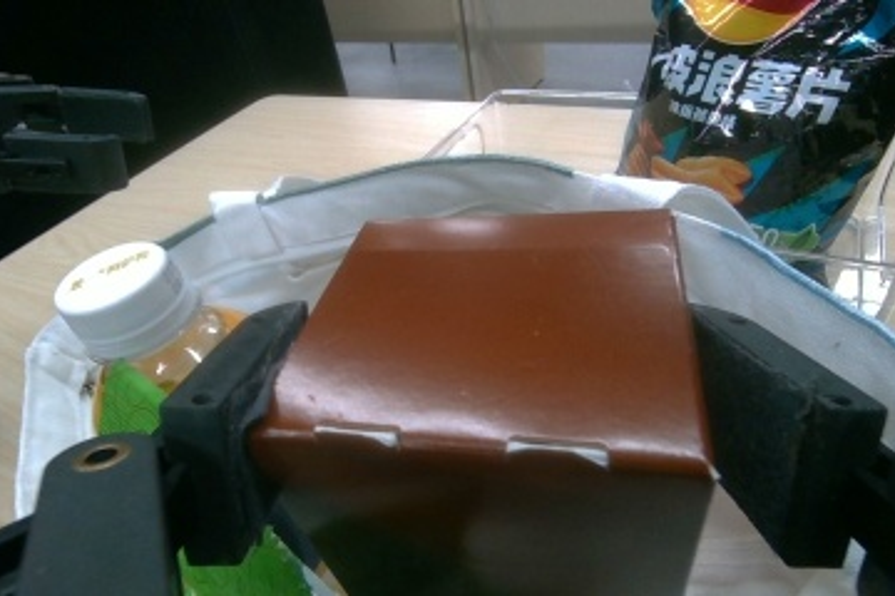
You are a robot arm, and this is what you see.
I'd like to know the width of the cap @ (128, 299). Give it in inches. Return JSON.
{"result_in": 1.1}
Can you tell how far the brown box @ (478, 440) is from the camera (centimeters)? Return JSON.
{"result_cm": 6.5}
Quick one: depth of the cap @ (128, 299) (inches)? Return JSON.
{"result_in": 5.3}
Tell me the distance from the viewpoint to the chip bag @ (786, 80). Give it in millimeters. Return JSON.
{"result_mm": 245}
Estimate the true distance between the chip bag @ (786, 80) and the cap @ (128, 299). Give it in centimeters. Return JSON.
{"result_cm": 27.9}
